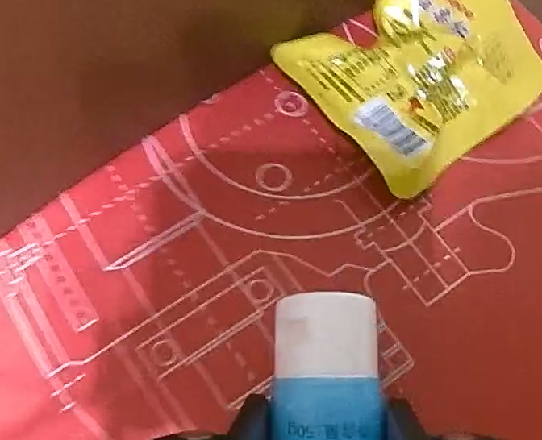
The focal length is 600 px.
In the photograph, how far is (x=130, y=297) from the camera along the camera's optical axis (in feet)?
0.64

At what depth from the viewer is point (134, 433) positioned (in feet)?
0.58

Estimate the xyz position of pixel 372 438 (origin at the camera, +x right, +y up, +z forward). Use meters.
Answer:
(0.023, -0.051, 0.133)

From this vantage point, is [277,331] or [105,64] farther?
[105,64]

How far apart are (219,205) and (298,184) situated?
1.15 inches

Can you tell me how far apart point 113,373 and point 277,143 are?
10.2 centimetres

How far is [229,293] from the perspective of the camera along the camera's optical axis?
0.20 m

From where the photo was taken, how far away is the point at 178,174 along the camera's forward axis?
217mm

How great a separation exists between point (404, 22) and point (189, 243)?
12.4cm

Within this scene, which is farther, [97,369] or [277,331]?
[97,369]

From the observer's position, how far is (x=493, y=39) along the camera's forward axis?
0.23 meters

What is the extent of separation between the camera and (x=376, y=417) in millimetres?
137

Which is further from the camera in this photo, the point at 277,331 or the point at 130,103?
the point at 130,103

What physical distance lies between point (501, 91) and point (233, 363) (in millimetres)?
152

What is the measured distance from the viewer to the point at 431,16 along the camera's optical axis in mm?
231

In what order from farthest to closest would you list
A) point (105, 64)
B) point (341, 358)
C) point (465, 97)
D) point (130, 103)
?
point (465, 97)
point (130, 103)
point (105, 64)
point (341, 358)

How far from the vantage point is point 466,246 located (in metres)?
0.21

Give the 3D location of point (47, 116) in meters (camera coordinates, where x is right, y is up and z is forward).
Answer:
(-0.069, 0.032, 0.174)

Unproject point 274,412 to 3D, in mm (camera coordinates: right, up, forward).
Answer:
(0, -46, 141)

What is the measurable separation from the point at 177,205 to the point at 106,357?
5.9 cm

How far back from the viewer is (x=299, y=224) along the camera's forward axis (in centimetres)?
21.0

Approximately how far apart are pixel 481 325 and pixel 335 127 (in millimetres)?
92

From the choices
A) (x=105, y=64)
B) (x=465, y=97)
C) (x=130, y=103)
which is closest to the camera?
(x=105, y=64)
